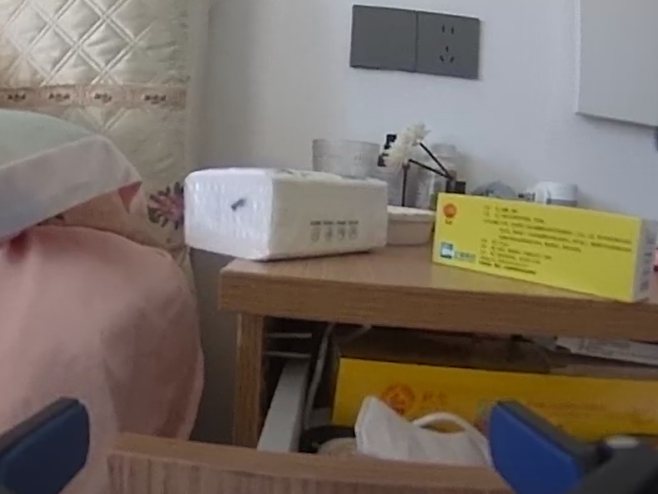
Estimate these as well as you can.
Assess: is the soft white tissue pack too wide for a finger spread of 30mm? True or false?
true
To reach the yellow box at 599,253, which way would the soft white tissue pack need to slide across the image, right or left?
right
